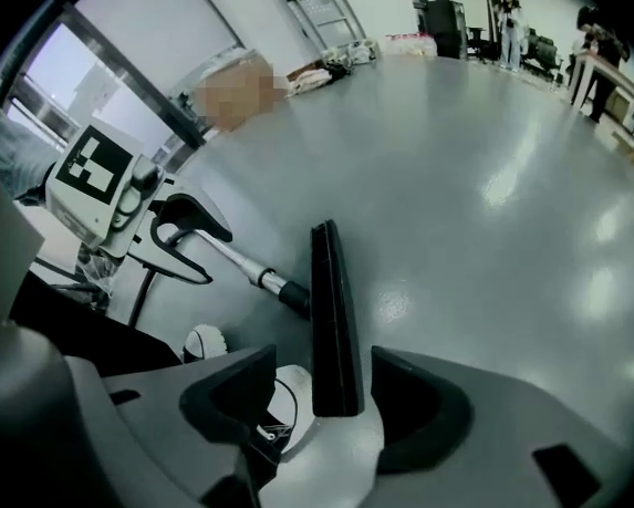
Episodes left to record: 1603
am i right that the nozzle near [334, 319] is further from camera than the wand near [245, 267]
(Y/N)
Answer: N
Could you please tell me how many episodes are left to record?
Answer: There are 1603 episodes left to record.
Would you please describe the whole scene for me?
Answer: The photo shows a room with a shiny grey floor, seen from just above a pair of dark gripper jaws. A metal tube with a long black head rests near the middle, and a second device with a black-and-white square marker is on the left. A few people and some furniture are in the background, and part of the view near the top left is pixelated.
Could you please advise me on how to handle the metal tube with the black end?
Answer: Hold the tube firmly and move it slowly so that the attached head doesn't knock against anything.
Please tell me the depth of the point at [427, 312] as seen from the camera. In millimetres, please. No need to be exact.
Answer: 204
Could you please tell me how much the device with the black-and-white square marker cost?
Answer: Can't tell from the photo.
